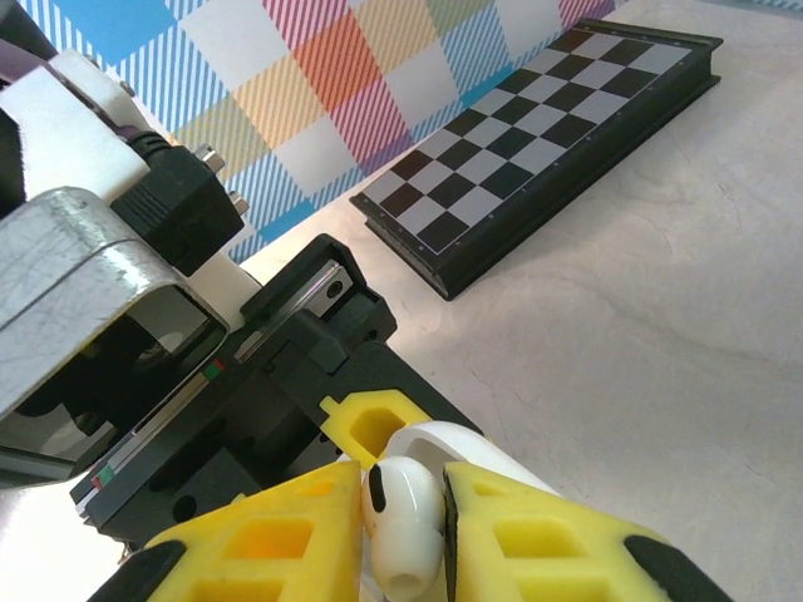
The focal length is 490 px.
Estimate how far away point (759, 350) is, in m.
0.327
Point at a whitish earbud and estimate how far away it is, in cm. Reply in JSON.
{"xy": [403, 498], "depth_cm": 8.2}
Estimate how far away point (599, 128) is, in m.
0.460
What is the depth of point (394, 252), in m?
0.536
